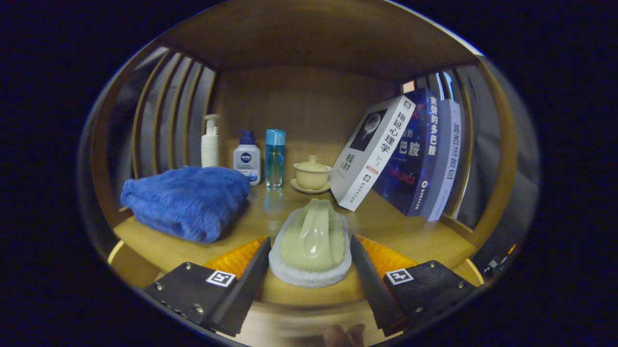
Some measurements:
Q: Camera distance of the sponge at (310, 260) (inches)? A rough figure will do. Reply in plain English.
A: The z-distance from the camera to the sponge at (310, 260) is 4 in.
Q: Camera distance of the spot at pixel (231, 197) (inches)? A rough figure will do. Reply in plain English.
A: The z-distance from the camera to the spot at pixel (231, 197) is 7 in.
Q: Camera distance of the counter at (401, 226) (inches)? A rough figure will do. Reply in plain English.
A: The z-distance from the camera to the counter at (401, 226) is 8 in.
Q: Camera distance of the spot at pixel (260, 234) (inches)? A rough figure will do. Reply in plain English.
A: The z-distance from the camera to the spot at pixel (260, 234) is 7 in.
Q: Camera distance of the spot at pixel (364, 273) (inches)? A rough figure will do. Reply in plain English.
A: The z-distance from the camera to the spot at pixel (364, 273) is 4 in.
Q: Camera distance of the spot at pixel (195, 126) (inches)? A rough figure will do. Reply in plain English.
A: The z-distance from the camera to the spot at pixel (195, 126) is 12 in.
